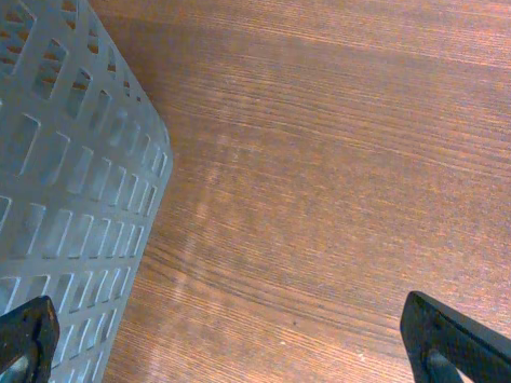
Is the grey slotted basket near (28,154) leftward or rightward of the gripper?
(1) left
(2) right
(1)
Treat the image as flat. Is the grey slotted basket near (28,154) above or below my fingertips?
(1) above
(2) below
(1)
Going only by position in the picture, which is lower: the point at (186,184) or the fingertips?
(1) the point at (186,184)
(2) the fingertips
(2)
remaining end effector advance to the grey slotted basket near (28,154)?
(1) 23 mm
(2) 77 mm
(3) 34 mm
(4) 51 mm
(2)
